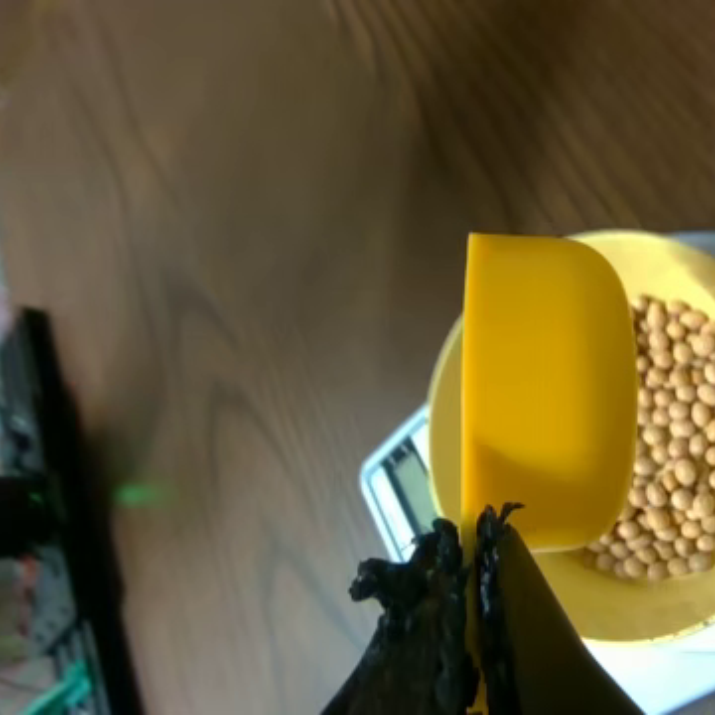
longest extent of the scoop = 5.8 cm
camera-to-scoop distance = 11.4 cm
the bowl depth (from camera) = 19.2 cm
